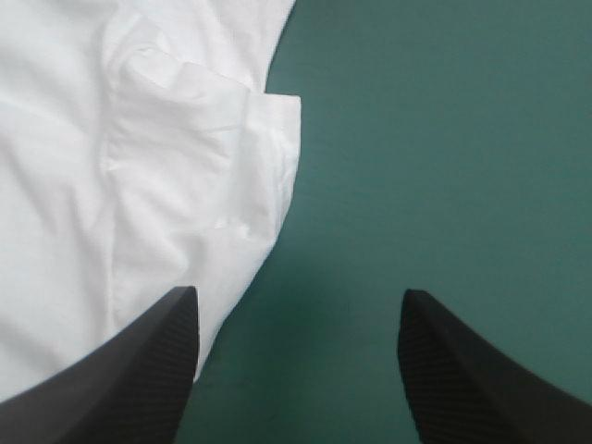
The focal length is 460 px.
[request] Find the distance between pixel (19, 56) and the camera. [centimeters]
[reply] 27.9 cm
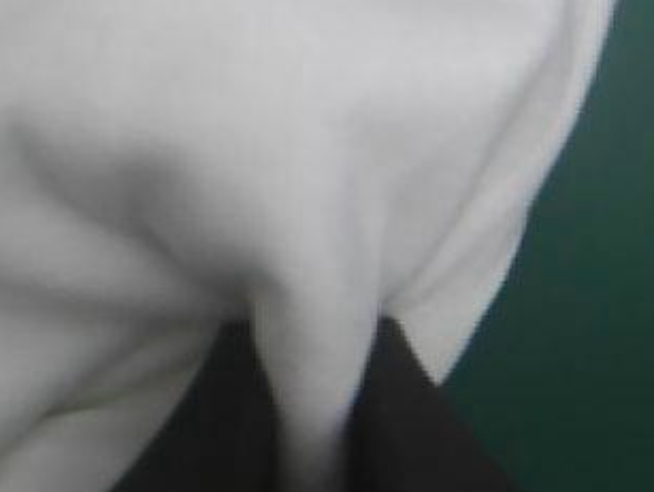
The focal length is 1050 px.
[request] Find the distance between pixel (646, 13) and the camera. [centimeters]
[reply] 16.3 cm
